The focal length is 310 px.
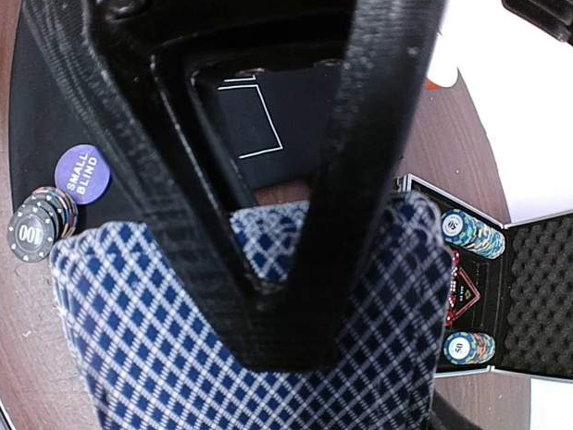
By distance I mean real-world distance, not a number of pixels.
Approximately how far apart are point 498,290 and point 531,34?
0.400 meters

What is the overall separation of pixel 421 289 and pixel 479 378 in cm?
45.6

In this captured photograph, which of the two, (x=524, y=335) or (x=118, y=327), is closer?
(x=118, y=327)

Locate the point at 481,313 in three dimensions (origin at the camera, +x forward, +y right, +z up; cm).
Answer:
(34.8, 25.9, -13.1)

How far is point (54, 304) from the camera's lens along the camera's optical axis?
0.184 m

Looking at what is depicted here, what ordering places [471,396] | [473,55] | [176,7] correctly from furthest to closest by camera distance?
[473,55]
[471,396]
[176,7]

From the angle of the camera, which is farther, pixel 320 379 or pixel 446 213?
pixel 446 213

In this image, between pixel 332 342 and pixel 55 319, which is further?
pixel 55 319

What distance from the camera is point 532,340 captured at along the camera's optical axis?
28.6 centimetres

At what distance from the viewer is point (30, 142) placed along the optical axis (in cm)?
18.7

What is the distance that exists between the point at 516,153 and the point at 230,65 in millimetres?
538

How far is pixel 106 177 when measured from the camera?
210 millimetres

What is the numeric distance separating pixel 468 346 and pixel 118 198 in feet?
1.273

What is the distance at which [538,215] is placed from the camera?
0.405 metres

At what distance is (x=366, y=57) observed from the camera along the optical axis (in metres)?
0.034

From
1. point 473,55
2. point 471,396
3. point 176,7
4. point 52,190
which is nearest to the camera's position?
point 176,7

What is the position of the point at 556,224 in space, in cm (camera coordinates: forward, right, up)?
(29.7, 34.4, -1.2)

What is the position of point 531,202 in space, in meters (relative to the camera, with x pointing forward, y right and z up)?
(0.411, 0.407, 0.020)

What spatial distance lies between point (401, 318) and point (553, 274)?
386 millimetres

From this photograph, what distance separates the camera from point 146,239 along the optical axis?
5.7cm

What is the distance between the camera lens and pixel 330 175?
0.042 metres

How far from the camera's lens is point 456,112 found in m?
0.422

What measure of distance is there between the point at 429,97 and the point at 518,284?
290 millimetres
